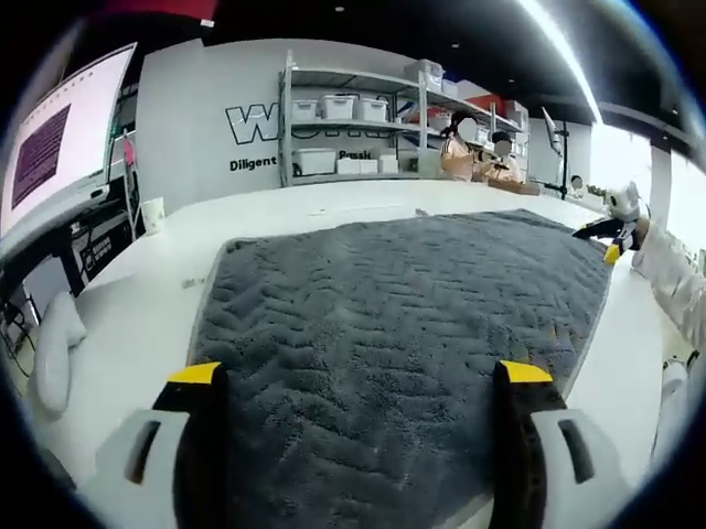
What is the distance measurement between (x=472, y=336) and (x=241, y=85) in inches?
115.88

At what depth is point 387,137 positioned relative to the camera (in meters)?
2.782

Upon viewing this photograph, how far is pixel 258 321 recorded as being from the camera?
14.9cm

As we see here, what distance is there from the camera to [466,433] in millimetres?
75

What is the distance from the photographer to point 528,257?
24.2 centimetres

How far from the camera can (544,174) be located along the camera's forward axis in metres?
3.710

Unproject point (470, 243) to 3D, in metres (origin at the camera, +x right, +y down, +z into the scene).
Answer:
(0.151, -0.029, 0.285)

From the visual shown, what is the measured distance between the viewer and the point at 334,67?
2105 mm

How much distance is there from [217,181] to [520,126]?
5.292m

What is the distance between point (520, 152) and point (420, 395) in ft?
16.647

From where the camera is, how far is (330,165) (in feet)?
7.505

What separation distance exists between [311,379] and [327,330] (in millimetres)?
40

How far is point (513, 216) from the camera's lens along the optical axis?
42.9 cm

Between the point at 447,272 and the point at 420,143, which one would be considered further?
the point at 420,143

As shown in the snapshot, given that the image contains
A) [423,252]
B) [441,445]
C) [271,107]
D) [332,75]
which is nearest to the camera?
[441,445]

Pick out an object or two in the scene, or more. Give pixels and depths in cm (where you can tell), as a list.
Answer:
- metal shelf (353, 123): 195.9 cm
- worktop (134, 320)
- grey wall (210, 99): 166.6 cm
- monitor (61, 138)
- grey towel (408, 320): 15.1 cm

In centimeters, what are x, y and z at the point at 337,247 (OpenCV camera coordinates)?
(-2.4, -2.0, 26.8)

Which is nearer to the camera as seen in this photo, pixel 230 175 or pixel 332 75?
pixel 332 75
